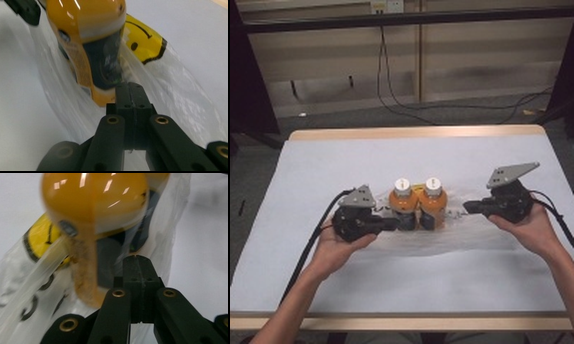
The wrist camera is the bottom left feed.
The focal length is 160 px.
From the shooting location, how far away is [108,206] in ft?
0.24

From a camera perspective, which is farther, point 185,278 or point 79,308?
point 185,278

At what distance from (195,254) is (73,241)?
199mm

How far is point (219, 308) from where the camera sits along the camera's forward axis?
18.0cm

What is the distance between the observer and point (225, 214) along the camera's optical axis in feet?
0.94

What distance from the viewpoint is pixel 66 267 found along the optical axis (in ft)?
0.61

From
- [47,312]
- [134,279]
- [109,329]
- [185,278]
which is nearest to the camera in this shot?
[109,329]

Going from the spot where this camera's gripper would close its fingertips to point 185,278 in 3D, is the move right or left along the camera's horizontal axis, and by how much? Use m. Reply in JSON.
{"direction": "right", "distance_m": 0.080}

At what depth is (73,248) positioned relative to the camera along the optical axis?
3.68 inches

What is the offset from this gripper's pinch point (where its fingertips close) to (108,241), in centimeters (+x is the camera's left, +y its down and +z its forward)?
(1.7, -1.7, -2.7)

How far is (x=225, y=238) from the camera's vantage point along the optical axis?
24.8cm

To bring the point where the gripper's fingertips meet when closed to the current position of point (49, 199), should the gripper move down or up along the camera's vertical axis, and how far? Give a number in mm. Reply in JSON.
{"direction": "up", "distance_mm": 34}

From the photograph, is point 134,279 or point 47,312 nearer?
point 134,279

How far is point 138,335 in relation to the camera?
0.15 metres

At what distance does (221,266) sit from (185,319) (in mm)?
206

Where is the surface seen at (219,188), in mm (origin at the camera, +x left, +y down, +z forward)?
(-246, -163, 346)

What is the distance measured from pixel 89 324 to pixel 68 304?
119mm

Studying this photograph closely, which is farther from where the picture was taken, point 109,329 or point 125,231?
point 125,231

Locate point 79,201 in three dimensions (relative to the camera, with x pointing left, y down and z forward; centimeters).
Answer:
(1.5, -2.5, 6.9)

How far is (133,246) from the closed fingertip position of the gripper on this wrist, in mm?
63

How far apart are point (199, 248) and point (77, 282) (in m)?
0.19

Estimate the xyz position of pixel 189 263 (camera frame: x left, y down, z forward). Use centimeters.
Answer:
(-10.8, 0.8, 21.5)

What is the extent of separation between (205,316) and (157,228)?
5.65 inches

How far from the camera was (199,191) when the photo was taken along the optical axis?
0.33 metres

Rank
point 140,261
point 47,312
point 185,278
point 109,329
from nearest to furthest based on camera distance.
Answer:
point 109,329 → point 140,261 → point 47,312 → point 185,278

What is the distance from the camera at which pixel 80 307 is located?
6.60 inches

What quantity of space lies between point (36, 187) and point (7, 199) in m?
0.06
